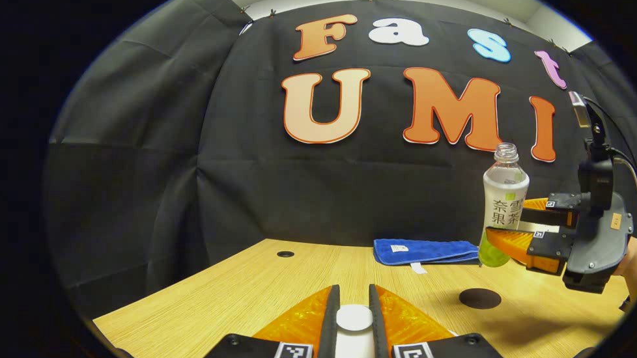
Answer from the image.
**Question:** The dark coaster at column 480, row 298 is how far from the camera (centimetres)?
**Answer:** Approx. 25.9cm.

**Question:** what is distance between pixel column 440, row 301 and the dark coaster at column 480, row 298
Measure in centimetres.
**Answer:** Approx. 9.3cm.

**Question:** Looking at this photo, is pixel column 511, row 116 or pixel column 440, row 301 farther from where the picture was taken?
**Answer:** Pixel column 511, row 116.

